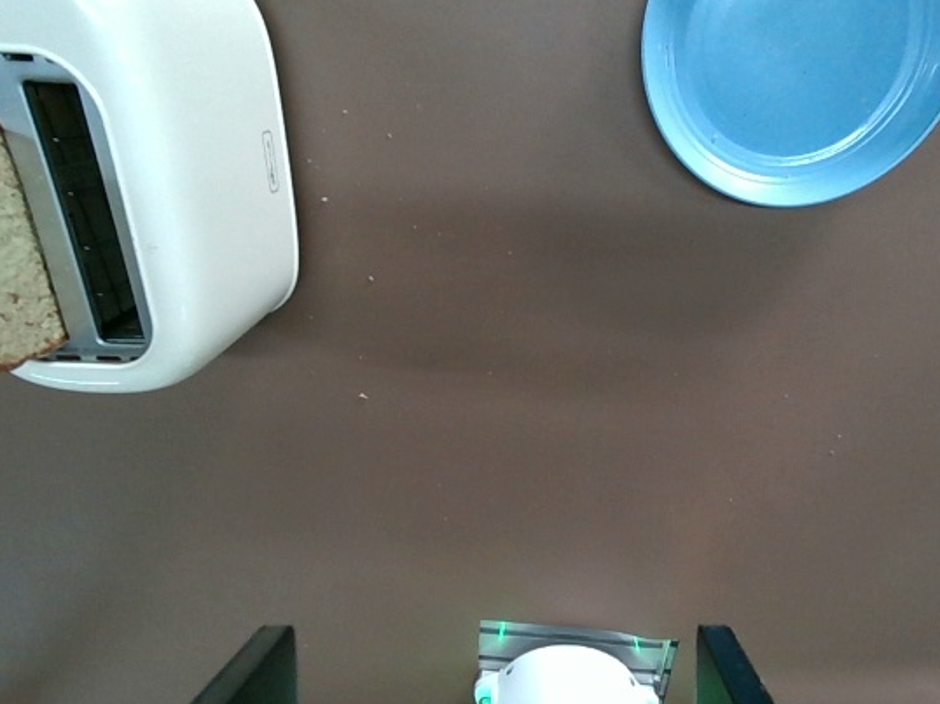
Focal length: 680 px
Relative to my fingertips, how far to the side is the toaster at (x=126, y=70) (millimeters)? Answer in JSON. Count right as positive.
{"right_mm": -176}
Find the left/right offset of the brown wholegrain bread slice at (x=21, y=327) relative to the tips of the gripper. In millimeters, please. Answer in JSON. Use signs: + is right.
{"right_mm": -247}
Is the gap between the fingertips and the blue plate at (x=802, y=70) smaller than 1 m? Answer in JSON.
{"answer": true}
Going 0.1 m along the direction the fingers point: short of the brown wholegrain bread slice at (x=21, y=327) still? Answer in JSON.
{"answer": true}
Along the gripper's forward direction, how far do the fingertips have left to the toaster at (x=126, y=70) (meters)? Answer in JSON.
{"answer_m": 0.15}
